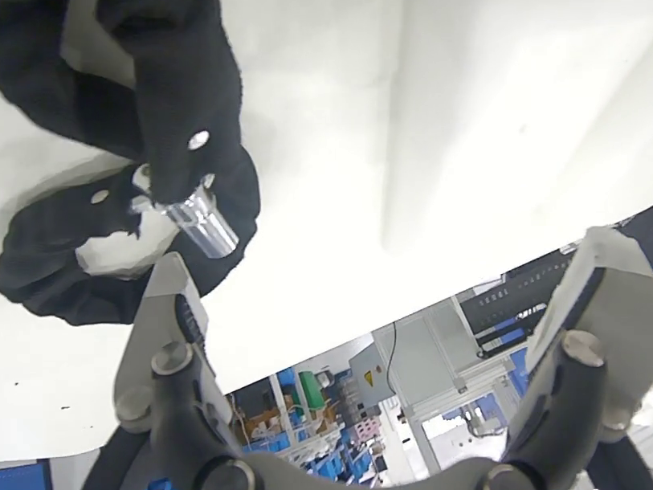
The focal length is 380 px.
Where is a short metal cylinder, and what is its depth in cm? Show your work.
Position in the image: (206, 223)
Opposite edges: (187, 236), (221, 214)
Apparent size = sqrt((221 - 187)^2 + (236 - 214)^2) = 40 px
Physical size ≈ 1.6 cm
Depth = focal length * physical size / apparent size = 380 * 1.6 / 40 = 15.2 cm
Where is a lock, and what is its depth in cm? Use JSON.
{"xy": [158, 68], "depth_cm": 9.2}
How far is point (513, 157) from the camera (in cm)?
24.7
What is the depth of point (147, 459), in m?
0.078
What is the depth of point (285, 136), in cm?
18.0
